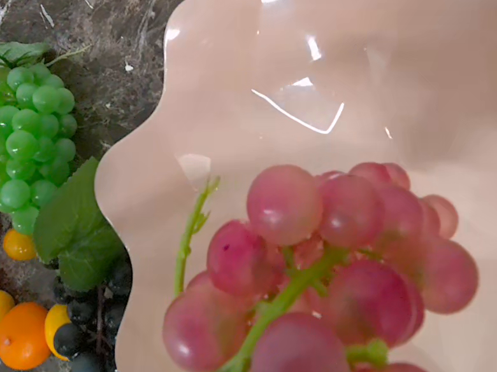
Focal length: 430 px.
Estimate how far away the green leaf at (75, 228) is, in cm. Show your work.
True span ≈ 3.9 cm
Opposite edges: (34, 241), (106, 219)
Span in the image = √((106 − 34)² + (241 − 219)²) = 75 px
Distance = focal length × true span / span in the image = 430 × 3.9 / 75 = 22.4 cm
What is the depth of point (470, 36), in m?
0.191
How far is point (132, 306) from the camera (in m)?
0.234
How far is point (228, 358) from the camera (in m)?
0.093
